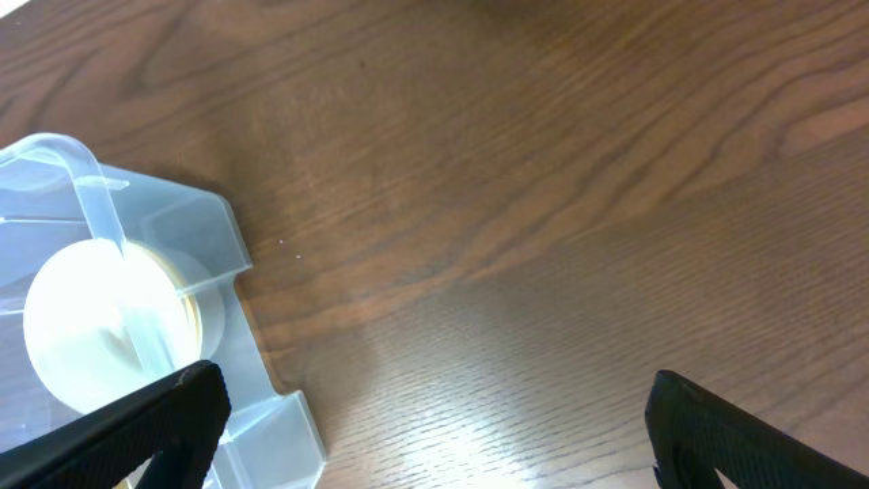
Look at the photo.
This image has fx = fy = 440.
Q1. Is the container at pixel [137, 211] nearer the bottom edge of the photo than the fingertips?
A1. no

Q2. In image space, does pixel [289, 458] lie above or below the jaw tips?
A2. below

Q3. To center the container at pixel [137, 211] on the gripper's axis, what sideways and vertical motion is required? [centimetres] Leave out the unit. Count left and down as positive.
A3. [+17.9, +2.2]

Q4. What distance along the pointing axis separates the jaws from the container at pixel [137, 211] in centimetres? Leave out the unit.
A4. 17.7

